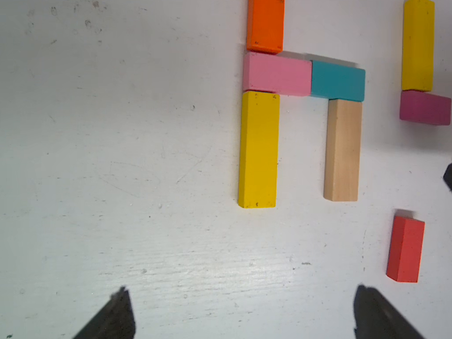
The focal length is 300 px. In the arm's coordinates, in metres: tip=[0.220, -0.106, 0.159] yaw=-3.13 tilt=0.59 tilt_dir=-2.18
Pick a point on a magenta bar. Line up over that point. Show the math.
Magenta bar: pixel (425, 108)
Spot straight below the gripper: (182, 204)
Gap right in the image ≈ 0.247 m
Gap up in the image ≈ 0.076 m
Image right, in the arm's axes = (cos(yaw), sin(yaw)) = (cos(-3.13), sin(-3.13)) = (-1.000, -0.012)
Image up, in the arm's axes = (-sin(yaw), cos(yaw)) = (0.012, -1.000)
Move = gap right × image right + gap up × image up = 0.247 × (-1.000, -0.012) + 0.076 × (0.012, -1.000) = (-0.246, -0.079) m
Target = tip + move = (0.220, -0.106) + (-0.246, -0.079) = (-0.026, -0.185) m
Distance to move = √((-0.246)² + (-0.079)²) = 0.258 m
Already lined up (within 0.02 m)? 0.258 ≥ 0.02, so no
